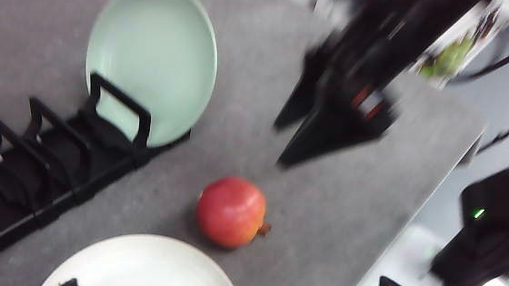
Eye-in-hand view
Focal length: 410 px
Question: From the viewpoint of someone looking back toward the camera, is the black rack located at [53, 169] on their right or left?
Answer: right

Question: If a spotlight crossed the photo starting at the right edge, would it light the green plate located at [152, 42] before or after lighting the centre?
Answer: after

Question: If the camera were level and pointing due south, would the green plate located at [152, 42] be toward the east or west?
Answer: east

